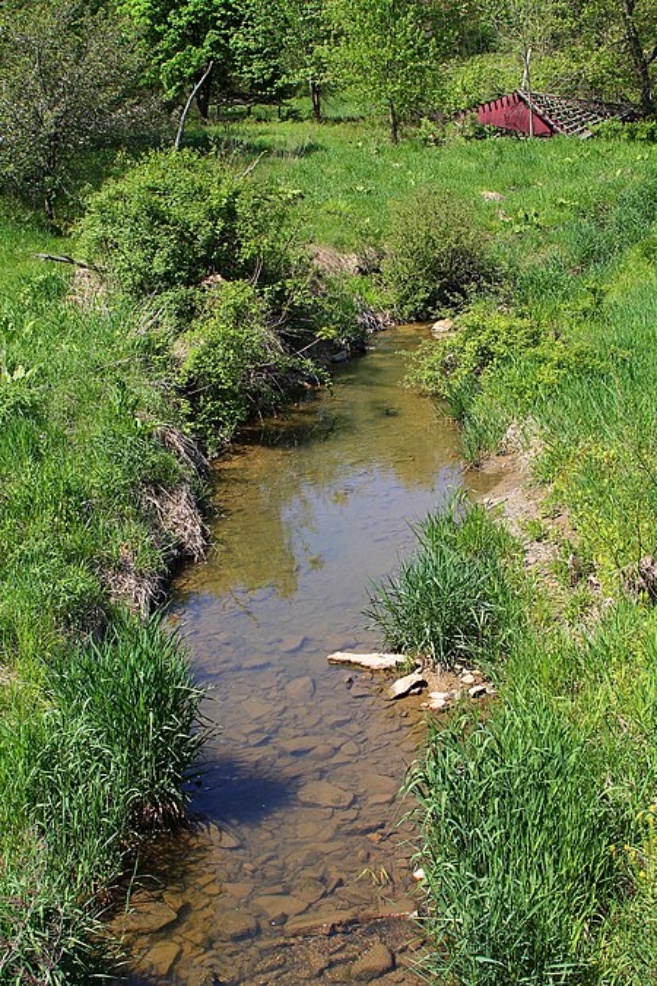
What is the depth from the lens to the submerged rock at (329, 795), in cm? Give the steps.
Edges: (299, 790), (353, 801)
True size across the line of sight: about 33.3 cm
Size in the image = sqrt((353 - 299)^2 + (801 - 790)^2) = 55 px
Focal length: about 1010 px
Depth = focal length * true size / size in the image = 1010 * 33.3 / 55 = 611.5 cm
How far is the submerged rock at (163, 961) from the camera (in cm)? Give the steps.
Edges: (174, 941), (151, 973)
True size across the line of sight: about 19.0 cm
Size in the image = sqrt((174 - 151)^2 + (973 - 941)^2) = 39 px
Depth = focal length * true size / size in the image = 1010 * 19.0 / 39 = 492.1 cm
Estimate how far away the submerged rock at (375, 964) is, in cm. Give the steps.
Edges: (355, 980), (389, 948)
True size across the line of sight: about 22.1 cm
Size in the image = sqrt((389 - 355)^2 + (980 - 948)^2) = 47 px
Depth = focal length * true size / size in the image = 1010 * 22.1 / 47 = 474.9 cm
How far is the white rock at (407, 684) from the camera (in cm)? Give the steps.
Edges: (388, 694), (424, 676)
True size across the line of sight: about 28.5 cm
Size in the image = sqrt((424 - 388)^2 + (694 - 676)^2) = 40 px
Depth = focal length * true size / size in the image = 1010 * 28.5 / 40 = 719.6 cm
